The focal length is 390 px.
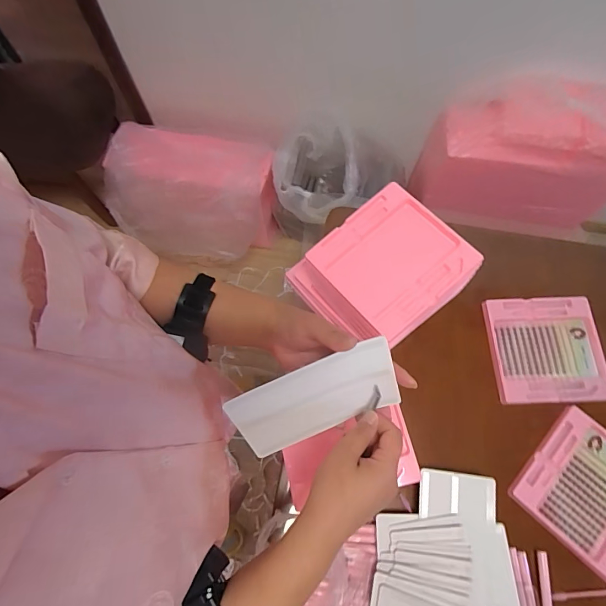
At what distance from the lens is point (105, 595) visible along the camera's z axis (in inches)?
8.92

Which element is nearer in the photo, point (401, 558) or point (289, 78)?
point (401, 558)

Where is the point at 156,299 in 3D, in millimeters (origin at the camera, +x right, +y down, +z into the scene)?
(-159, -4, 419)

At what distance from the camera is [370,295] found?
58.9cm

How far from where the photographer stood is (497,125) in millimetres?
1080

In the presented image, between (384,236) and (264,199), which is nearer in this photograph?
(384,236)

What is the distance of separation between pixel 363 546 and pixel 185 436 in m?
0.395

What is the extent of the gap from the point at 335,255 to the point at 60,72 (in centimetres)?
157.3

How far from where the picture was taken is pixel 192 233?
1.320 metres

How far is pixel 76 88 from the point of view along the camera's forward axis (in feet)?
5.036

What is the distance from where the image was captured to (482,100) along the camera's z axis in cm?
109.7

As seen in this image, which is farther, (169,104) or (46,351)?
(169,104)

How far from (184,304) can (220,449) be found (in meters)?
0.161

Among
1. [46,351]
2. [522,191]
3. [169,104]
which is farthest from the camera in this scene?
[169,104]

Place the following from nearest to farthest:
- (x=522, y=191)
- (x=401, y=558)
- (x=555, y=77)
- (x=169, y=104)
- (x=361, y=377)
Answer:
(x=361, y=377) → (x=401, y=558) → (x=555, y=77) → (x=522, y=191) → (x=169, y=104)

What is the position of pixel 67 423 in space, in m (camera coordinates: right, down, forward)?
(-0.149, 0.077, 0.243)

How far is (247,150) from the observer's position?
1.348m

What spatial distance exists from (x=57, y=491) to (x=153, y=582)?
0.097 metres

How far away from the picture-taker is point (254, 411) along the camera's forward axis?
0.390 m

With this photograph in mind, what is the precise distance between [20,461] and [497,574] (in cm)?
63.3

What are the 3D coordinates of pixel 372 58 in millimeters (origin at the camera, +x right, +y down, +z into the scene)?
(178, -623, 1003)

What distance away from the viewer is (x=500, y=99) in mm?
1083

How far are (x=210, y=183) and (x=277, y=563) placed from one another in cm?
115.2
